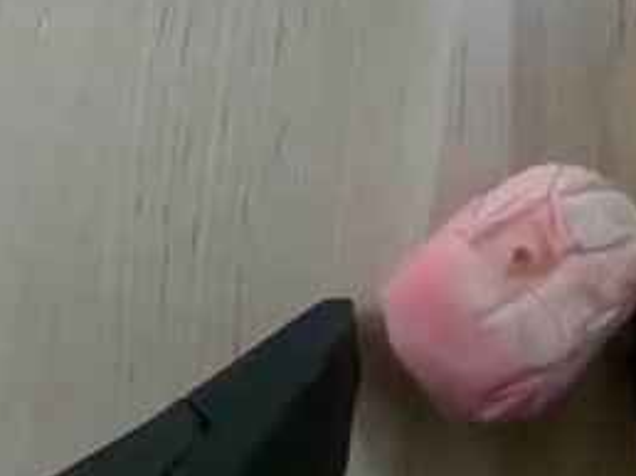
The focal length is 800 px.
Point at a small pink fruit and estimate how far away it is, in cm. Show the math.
Pixel: (518, 287)
Edge pixels: (423, 387), (620, 190)
Span in the image = sqrt((620 - 423)^2 + (387 - 190)^2) = 279 px
Actual span: about 3.5 cm
Depth = focal length * actual span / span in the image = 800 * 3.5 / 279 = 10.0 cm
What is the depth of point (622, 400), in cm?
10.9
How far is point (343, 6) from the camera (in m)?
0.111
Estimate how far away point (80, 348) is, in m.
0.106
